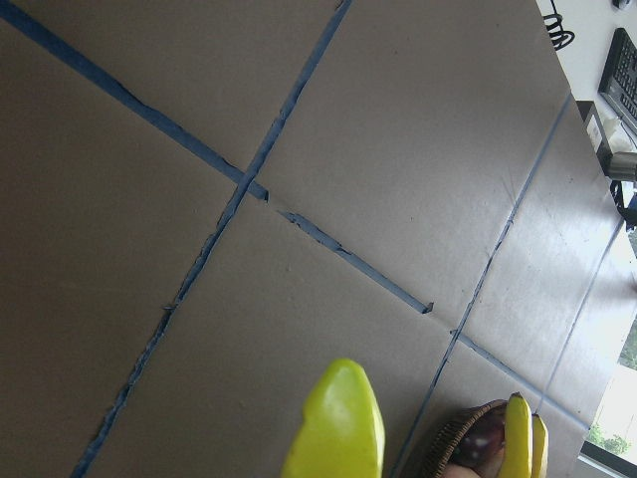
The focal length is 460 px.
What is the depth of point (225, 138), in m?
0.338
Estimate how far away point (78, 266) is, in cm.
29.1
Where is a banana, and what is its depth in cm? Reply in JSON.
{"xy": [519, 430], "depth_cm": 62.4}
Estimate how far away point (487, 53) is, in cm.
52.2
